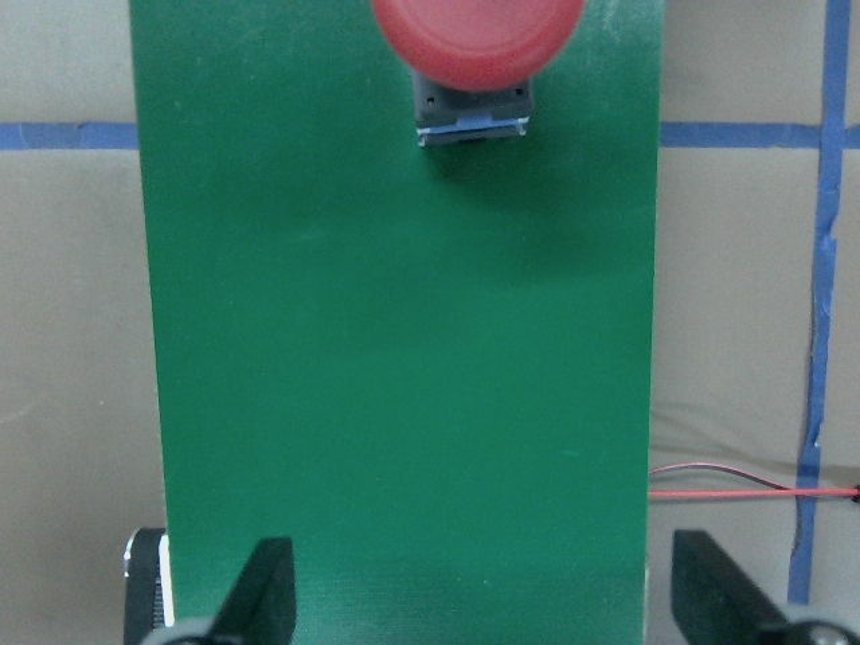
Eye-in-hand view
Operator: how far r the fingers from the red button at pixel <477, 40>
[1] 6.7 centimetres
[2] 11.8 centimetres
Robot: 2
